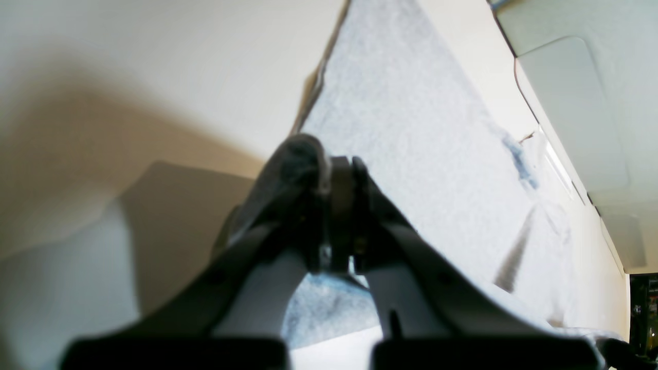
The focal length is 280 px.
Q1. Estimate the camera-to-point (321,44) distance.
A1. 225 millimeters

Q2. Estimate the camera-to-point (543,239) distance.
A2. 453 millimeters

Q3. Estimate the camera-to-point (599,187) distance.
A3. 688 millimeters

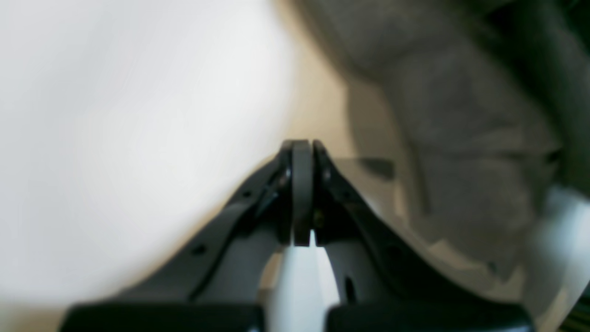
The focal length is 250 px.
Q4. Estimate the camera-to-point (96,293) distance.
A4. 104 millimeters

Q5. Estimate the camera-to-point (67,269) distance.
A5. 101 millimeters

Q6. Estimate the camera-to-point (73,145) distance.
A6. 97 millimeters

